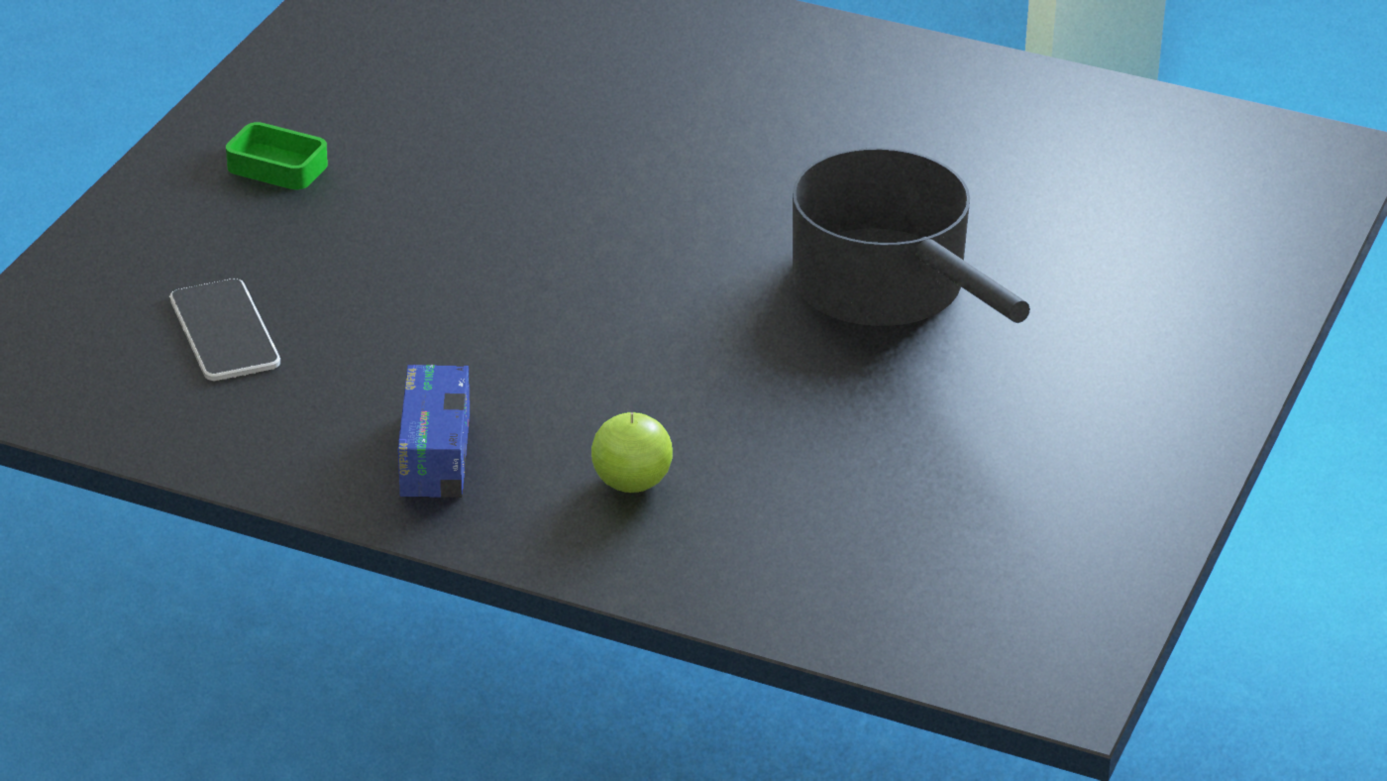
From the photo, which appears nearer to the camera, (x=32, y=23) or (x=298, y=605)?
(x=298, y=605)

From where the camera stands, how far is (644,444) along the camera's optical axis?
318.9 cm

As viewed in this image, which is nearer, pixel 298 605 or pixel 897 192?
pixel 897 192

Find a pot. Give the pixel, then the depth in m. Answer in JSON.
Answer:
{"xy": [886, 239], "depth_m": 3.556}

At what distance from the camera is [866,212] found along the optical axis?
3.560 metres

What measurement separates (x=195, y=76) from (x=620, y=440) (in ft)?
6.788

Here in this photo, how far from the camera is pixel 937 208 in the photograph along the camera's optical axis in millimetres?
3527

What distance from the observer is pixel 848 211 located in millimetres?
3555

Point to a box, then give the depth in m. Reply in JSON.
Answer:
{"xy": [434, 431], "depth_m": 3.209}

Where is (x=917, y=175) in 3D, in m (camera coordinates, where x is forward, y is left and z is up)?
(3.525, -0.219, 0.210)

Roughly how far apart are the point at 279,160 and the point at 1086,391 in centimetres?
87.4

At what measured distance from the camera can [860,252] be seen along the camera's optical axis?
11.137ft

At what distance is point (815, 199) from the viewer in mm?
3521

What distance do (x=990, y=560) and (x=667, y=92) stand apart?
0.827 meters

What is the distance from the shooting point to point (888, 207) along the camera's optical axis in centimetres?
355.6

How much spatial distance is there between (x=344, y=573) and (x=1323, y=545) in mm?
1155

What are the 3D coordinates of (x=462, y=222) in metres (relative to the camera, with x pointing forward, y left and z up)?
(3.578, 0.230, 0.167)

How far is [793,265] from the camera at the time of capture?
3.496 meters

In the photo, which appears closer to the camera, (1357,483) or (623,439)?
(623,439)
